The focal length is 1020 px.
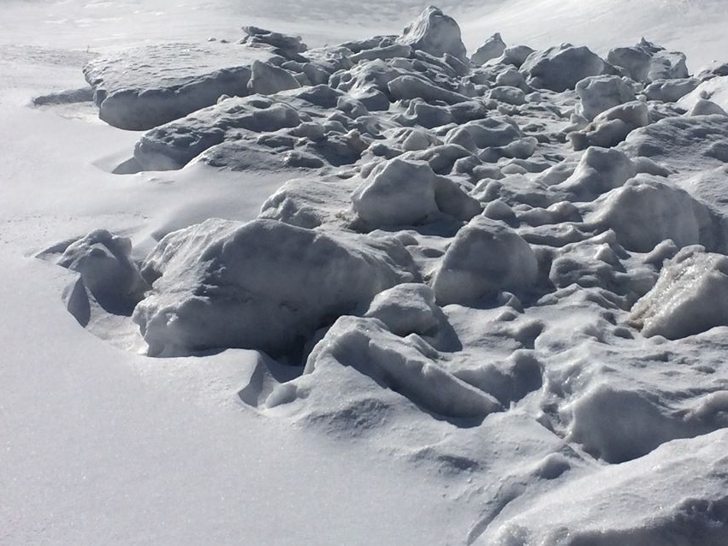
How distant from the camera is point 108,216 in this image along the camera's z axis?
3.17 m

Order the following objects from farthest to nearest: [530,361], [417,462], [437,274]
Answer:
[437,274], [530,361], [417,462]

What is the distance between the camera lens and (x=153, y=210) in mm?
3232

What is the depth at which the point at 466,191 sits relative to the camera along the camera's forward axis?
329cm

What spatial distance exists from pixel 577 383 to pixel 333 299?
63 cm

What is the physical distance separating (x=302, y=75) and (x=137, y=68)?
0.85 m

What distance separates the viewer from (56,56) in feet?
25.4

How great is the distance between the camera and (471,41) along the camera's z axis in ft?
38.7

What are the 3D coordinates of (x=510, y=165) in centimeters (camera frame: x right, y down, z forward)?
(54, -40, 372)

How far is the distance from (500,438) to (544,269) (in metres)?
0.95

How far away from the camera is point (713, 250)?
9.21 feet

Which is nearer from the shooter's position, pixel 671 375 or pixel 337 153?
pixel 671 375

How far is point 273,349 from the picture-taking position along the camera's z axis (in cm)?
230

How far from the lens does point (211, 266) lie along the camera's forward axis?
2.35 m

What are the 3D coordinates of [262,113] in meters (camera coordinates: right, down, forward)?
(-0.41, -0.66, 4.20)

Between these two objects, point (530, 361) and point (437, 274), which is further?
point (437, 274)

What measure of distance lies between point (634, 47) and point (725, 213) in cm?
429

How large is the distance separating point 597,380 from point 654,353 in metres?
0.28

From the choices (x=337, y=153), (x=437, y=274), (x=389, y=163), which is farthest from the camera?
(x=337, y=153)

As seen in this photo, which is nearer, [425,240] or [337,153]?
[425,240]

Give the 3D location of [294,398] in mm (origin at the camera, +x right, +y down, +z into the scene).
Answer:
(-128, 237, 2005)

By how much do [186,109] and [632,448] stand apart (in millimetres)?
3389

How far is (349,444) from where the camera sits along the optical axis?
6.04 ft
